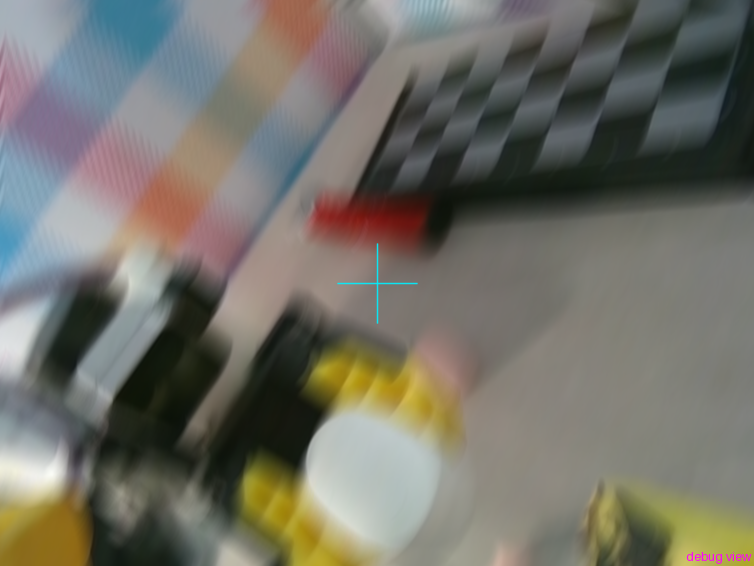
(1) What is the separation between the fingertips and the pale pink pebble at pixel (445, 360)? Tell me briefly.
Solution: The separation between the fingertips and the pale pink pebble at pixel (445, 360) measures 0.335 m.
